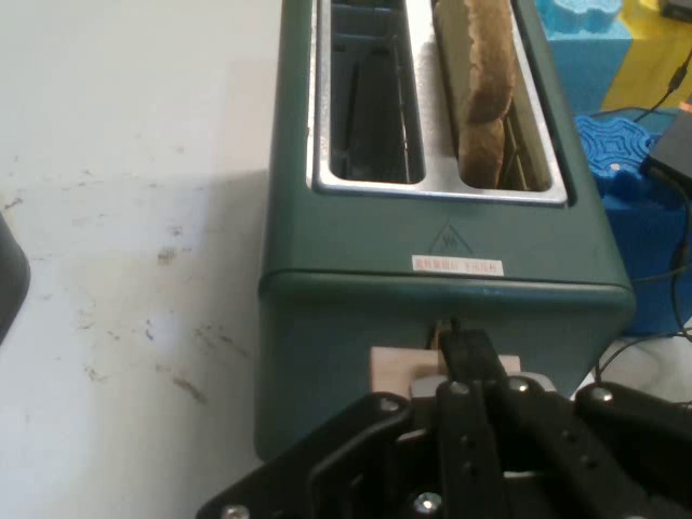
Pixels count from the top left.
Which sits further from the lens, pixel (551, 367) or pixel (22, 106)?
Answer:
Pixel (22, 106).
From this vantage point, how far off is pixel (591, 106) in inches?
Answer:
~45.9 in.
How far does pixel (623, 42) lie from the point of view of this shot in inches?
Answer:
~42.1 in.
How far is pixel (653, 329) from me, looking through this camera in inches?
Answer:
~40.3 in.
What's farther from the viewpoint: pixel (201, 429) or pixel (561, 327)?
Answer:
Pixel (201, 429).
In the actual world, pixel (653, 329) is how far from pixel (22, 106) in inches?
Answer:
~36.3 in.
